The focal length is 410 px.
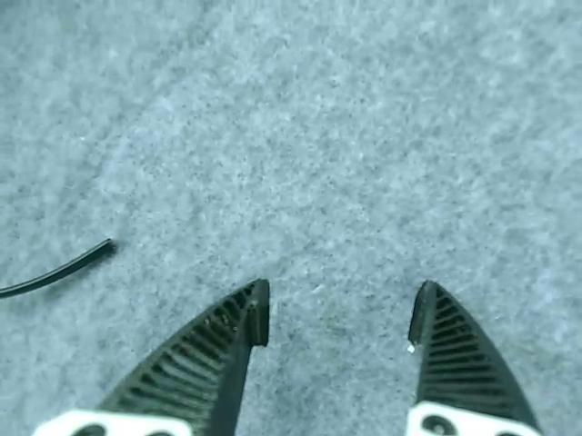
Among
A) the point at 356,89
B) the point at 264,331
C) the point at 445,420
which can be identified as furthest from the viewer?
the point at 356,89

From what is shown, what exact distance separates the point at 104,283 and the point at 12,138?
7.0 cm

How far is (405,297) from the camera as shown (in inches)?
4.94

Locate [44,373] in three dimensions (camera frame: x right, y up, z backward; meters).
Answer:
(-0.094, -0.057, -0.149)

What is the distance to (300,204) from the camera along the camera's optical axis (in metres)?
0.134

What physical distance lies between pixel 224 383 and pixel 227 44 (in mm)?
112

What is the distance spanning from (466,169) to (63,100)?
0.147 meters

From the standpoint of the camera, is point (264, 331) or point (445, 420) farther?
point (264, 331)

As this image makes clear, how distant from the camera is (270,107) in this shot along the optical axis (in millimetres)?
139

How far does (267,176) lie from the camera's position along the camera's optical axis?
13.7 cm

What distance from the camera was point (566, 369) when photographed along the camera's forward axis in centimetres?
11.7

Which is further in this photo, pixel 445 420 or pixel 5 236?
pixel 5 236

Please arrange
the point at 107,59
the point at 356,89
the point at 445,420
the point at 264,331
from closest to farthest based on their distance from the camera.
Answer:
1. the point at 445,420
2. the point at 264,331
3. the point at 356,89
4. the point at 107,59

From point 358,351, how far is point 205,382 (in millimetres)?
58

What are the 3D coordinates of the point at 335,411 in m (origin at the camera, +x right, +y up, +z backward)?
(0.011, -0.061, -0.130)

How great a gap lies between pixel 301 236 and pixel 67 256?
0.290ft

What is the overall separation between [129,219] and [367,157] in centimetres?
8.6

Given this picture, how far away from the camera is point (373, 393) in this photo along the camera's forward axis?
0.127m

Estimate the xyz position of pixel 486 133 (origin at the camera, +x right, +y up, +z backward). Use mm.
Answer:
(55, 26, -123)

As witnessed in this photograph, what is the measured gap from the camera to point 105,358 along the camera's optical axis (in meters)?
0.144

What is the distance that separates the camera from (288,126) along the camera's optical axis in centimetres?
13.7

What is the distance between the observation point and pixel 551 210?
119mm
